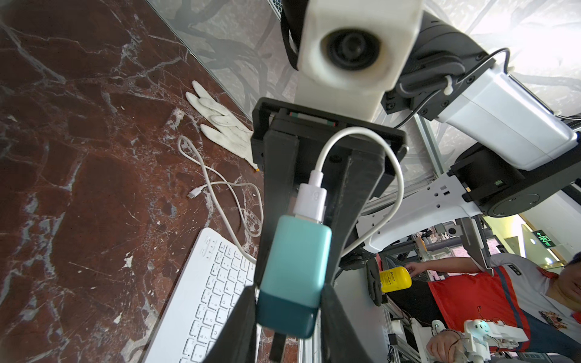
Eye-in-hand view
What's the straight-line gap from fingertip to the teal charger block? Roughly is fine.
15 mm
